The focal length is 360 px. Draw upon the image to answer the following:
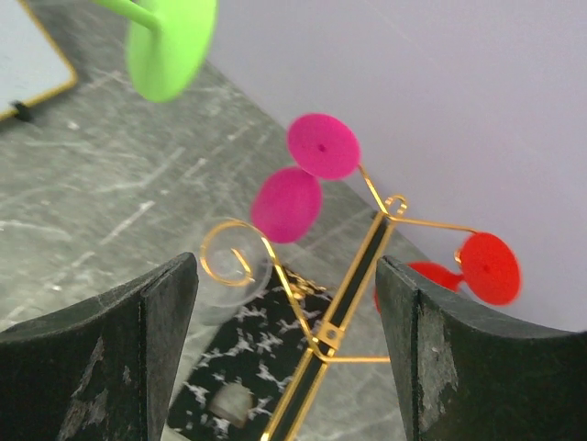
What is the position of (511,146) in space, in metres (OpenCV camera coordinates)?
(0.256, -0.086, 0.433)

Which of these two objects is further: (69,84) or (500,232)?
(69,84)

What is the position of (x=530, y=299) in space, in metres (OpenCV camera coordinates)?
(0.373, 0.133, 0.578)

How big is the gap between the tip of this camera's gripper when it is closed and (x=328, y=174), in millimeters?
195

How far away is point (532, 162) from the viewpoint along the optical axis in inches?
16.90

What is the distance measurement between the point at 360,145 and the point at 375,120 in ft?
0.204

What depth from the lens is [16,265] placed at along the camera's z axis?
0.480 metres

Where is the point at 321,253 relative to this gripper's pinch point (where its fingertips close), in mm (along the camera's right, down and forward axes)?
(39, 43, 470)

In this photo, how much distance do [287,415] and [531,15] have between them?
0.411m

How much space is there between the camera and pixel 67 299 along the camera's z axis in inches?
19.00

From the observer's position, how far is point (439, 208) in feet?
1.897

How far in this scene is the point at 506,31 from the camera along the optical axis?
35.8cm

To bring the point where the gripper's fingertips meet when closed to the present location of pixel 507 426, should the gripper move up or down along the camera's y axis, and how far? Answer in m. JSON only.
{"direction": "down", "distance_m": 0.019}

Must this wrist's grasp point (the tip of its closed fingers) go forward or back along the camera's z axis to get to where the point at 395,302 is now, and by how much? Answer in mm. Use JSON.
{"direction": "back", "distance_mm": 33}

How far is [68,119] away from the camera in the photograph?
57.2 cm

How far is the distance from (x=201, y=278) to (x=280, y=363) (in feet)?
0.995

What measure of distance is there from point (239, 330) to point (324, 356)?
0.267 metres

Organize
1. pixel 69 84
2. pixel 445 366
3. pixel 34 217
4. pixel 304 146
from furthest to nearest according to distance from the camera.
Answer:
pixel 69 84
pixel 34 217
pixel 304 146
pixel 445 366

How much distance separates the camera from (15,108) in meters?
0.526

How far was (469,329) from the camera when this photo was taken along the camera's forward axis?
70 mm

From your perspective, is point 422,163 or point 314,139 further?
point 422,163

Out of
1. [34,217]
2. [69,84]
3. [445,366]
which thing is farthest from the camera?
[69,84]

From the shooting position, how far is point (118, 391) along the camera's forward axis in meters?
0.084

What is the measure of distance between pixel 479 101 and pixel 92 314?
0.456m

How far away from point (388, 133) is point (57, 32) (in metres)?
0.595

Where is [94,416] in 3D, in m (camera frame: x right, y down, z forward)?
(-0.044, 0.042, 0.076)
